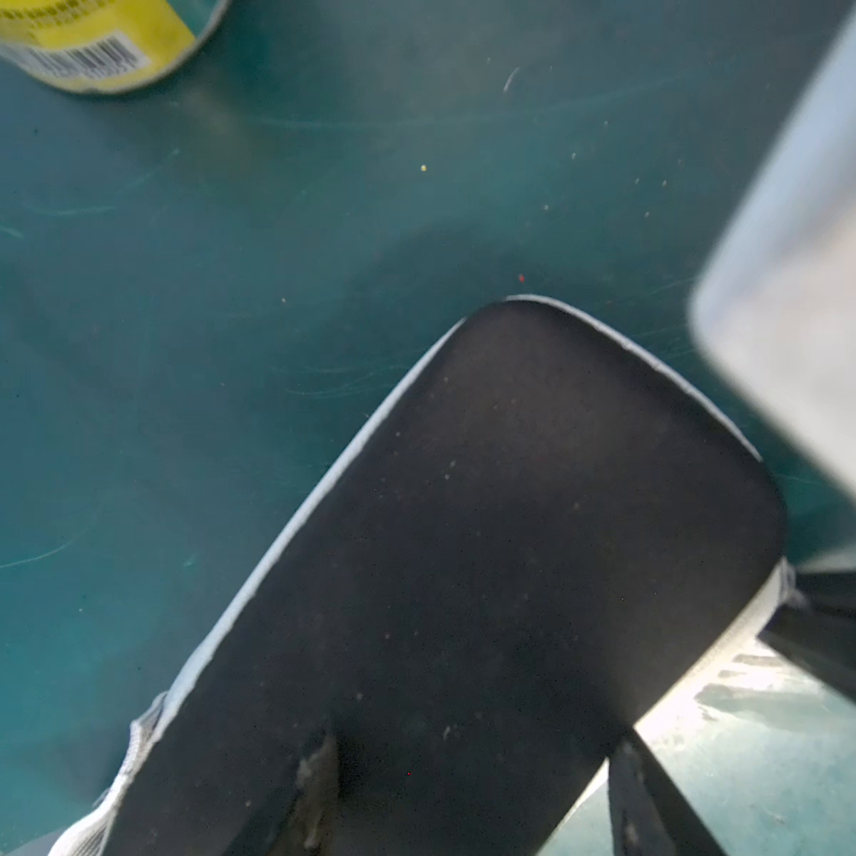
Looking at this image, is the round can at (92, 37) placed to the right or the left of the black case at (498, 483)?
Left.
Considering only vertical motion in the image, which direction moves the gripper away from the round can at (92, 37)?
Down.
